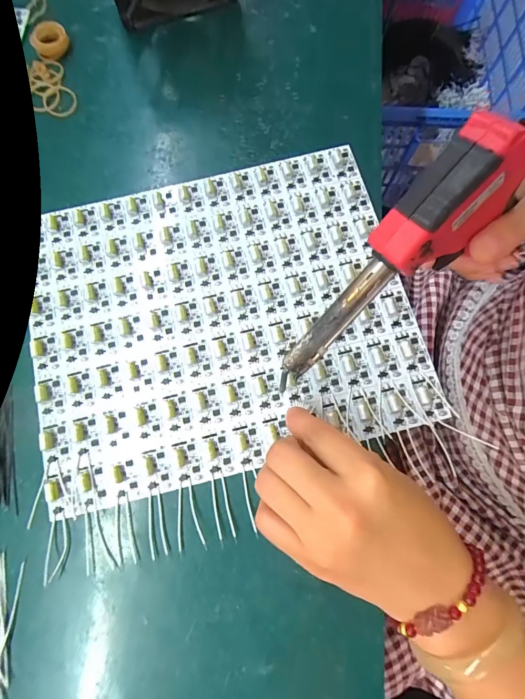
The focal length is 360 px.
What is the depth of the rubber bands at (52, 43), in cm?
34.7
